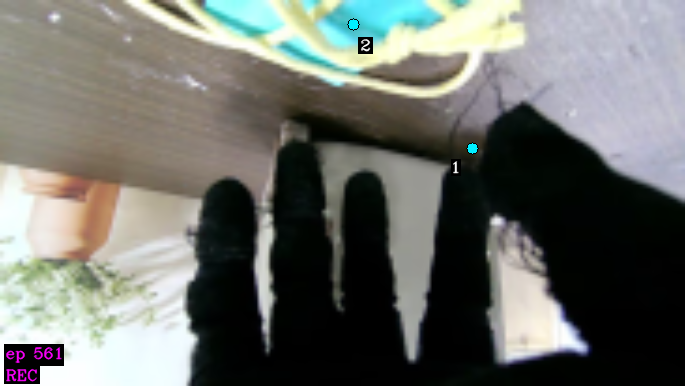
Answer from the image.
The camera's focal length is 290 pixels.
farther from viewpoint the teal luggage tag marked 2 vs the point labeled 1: point labeled 1
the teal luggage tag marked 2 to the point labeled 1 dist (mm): 158
